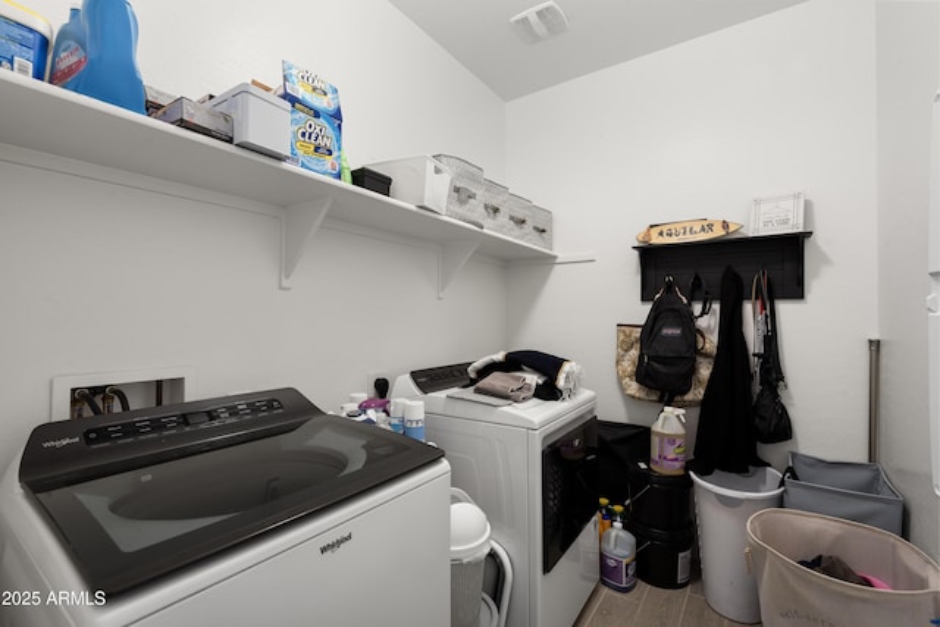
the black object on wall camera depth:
1.97 m
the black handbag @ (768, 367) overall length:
0.66 m
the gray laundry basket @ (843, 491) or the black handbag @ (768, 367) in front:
the gray laundry basket
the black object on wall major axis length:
0.66 m
